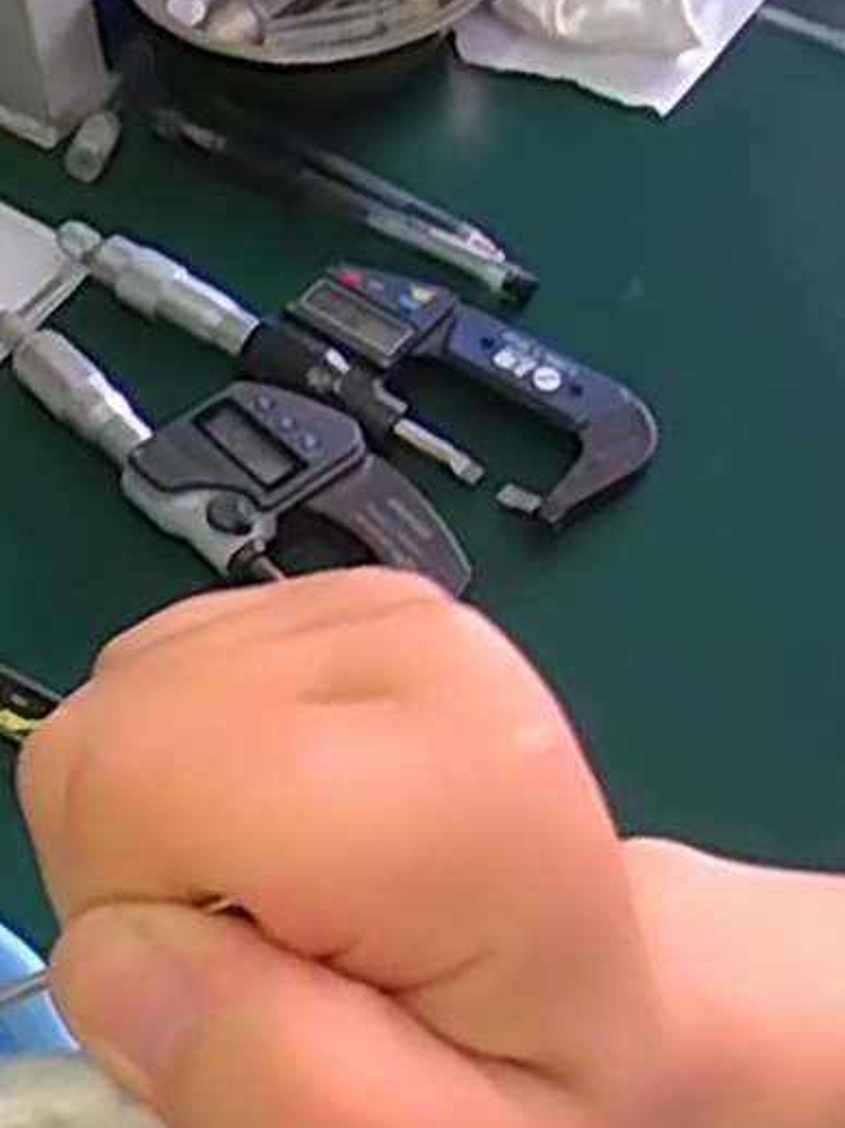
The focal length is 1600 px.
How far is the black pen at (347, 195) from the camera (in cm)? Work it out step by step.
Edges: (161, 108), (537, 287)
Real size parallel to the image plane ≈ 13.5 cm
Size in the image = √((537 − 161)² + (287 − 108)²) = 416 px
Distance from the camera = focal length × real size / size in the image = 1600 × 13.5 / 416 = 51.9 cm
